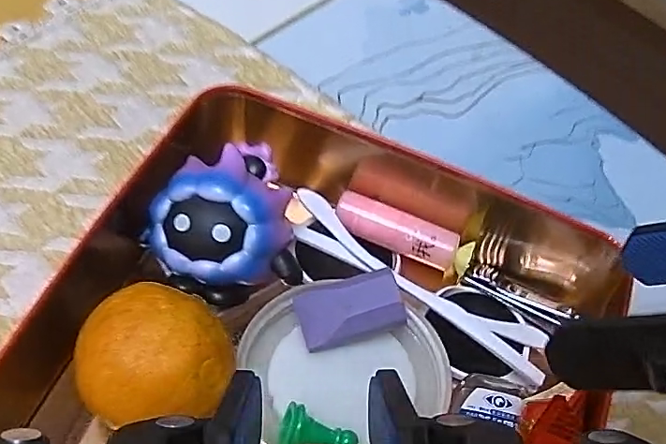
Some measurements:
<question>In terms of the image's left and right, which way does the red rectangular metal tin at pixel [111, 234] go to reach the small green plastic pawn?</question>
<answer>Right.</answer>
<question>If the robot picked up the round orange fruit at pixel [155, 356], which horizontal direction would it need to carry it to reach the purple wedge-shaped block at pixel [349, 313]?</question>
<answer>Right.</answer>
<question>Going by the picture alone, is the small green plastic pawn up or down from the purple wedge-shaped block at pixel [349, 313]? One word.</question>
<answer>Down.</answer>
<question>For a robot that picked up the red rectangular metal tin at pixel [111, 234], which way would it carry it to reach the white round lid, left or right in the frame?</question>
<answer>Right.</answer>
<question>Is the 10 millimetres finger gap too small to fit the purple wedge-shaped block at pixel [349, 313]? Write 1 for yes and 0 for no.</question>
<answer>1</answer>
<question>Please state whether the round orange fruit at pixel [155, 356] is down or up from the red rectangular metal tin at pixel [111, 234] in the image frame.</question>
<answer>Down.</answer>
